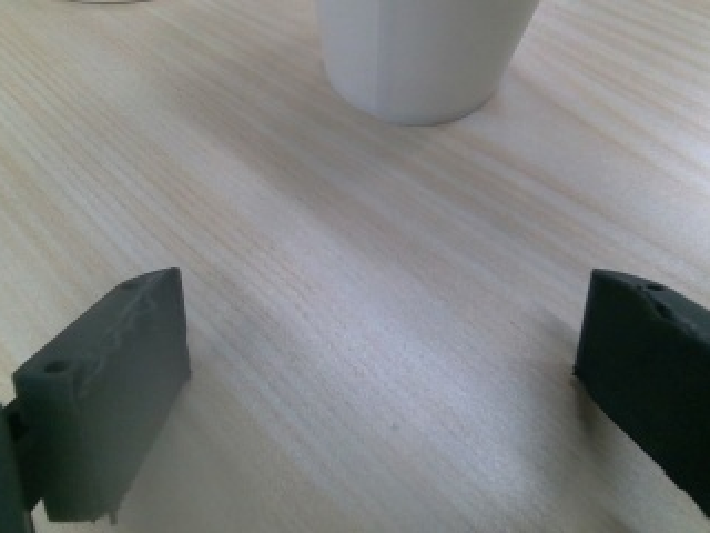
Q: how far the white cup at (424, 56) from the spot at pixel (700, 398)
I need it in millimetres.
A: 94 mm.
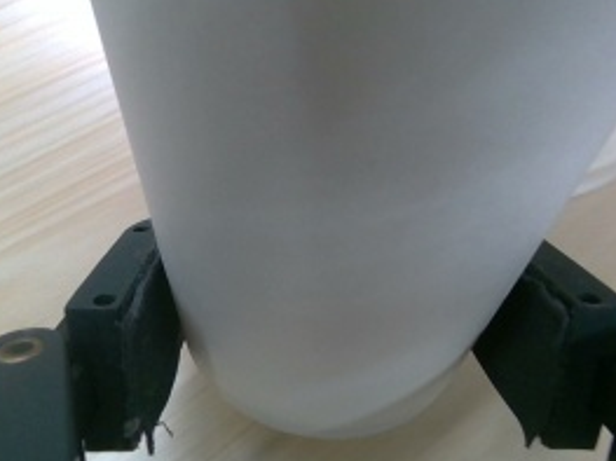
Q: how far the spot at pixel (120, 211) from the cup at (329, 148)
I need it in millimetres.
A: 116 mm.
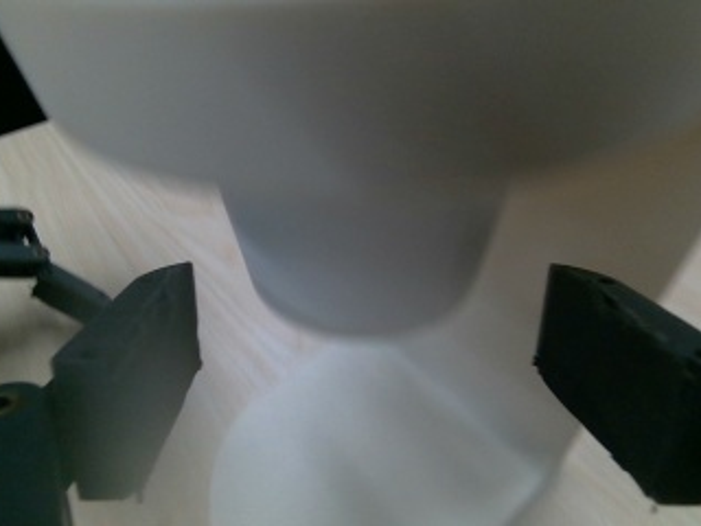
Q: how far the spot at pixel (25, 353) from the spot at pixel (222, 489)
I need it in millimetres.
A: 139 mm.
